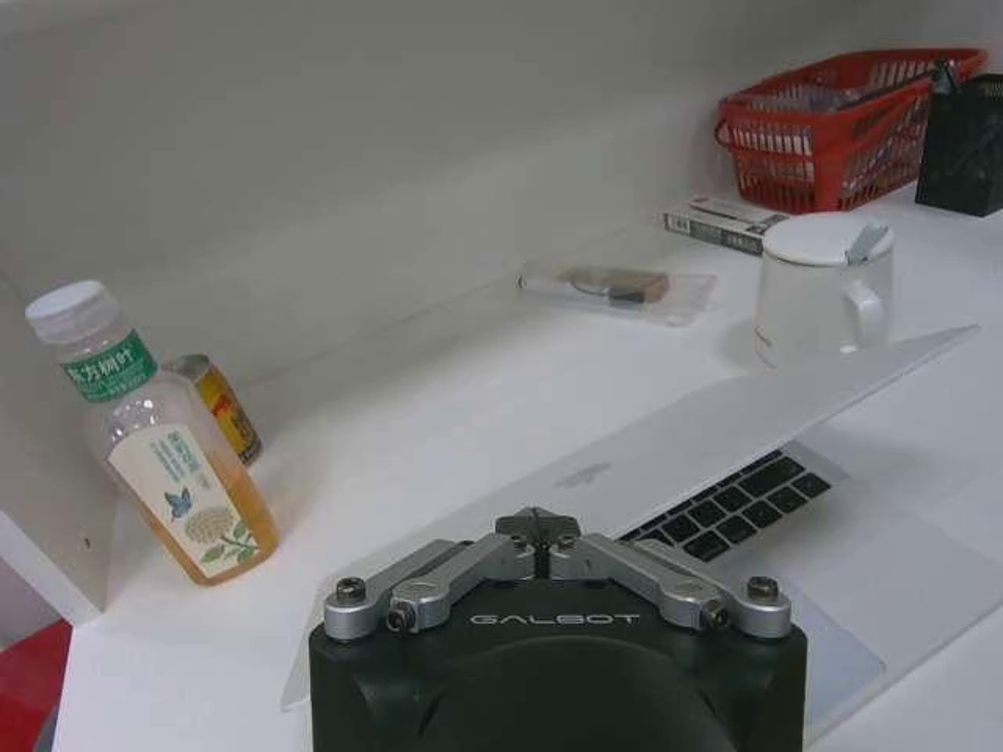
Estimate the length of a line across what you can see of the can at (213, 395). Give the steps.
Real size ≈ 10.0 cm
Edges: (182, 357), (261, 452)
Size in the image = √((261 − 182)² + (452 − 357)²) = 124 px
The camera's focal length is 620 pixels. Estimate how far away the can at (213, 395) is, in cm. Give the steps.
Distance from the camera = focal length × real size / size in the image = 620 × 10.0 / 124 = 50.0 cm
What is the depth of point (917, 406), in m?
0.406
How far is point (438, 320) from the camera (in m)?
0.655
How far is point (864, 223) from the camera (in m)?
0.427
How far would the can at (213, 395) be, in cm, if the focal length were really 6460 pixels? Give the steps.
Distance from the camera = focal length × real size / size in the image = 6460 × 10.0 / 124 = 521.0 cm
